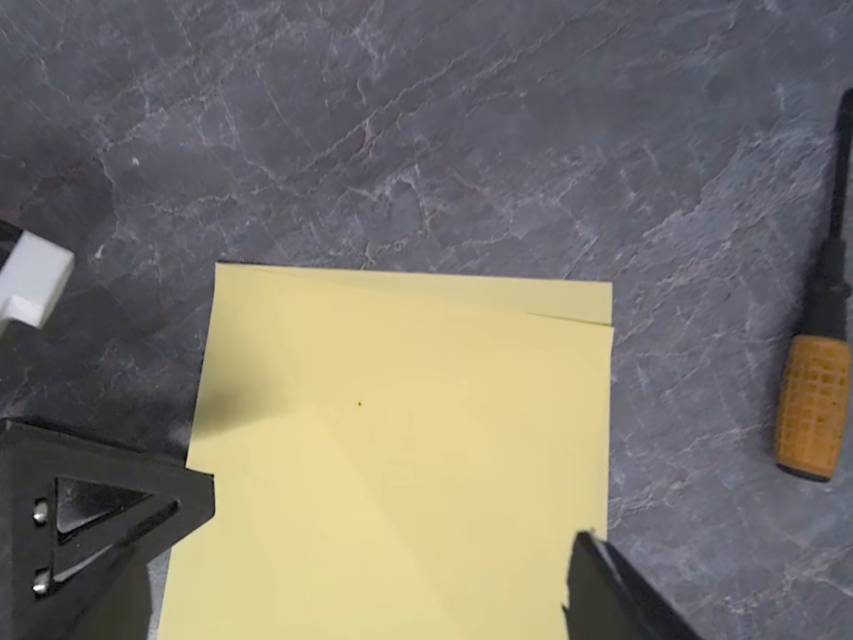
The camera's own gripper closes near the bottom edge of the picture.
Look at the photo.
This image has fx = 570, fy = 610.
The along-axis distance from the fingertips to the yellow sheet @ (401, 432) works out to 0.15 meters.
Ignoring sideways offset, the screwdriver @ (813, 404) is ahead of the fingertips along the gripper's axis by 0.13 meters.
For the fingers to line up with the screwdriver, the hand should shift 0.19 meters right.
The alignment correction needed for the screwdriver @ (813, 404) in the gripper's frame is 0.19 meters right and 0.06 meters down.
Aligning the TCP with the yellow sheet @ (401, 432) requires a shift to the right.
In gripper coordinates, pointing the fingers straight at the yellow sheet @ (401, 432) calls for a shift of 0.02 meters right and 0.10 meters down.
